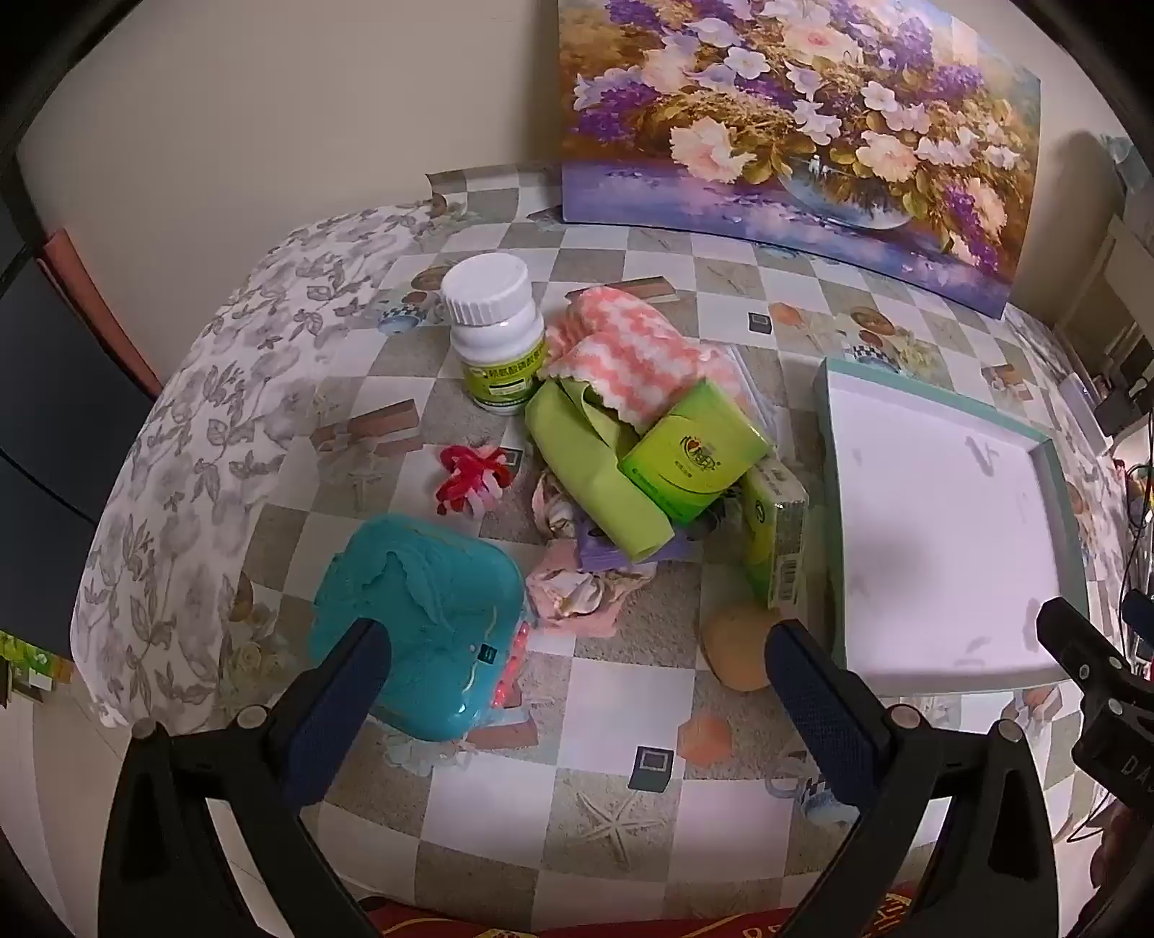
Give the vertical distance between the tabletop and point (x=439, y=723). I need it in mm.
Its height is 84 mm.
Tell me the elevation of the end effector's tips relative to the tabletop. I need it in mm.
The tips are 111 mm up.
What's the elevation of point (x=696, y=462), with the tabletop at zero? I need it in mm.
It's 63 mm up.
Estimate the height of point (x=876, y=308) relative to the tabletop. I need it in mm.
It's 0 mm up.
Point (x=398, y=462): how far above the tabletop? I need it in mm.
Its height is 0 mm.
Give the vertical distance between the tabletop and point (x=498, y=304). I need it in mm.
It's 96 mm up.
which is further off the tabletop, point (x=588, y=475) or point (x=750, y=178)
It's point (x=750, y=178).
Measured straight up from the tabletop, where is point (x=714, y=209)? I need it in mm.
It's 31 mm up.
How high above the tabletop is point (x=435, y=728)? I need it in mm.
It's 83 mm up.
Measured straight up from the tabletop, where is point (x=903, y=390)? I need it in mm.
Its height is 18 mm.
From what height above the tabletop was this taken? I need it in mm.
It's 243 mm up.
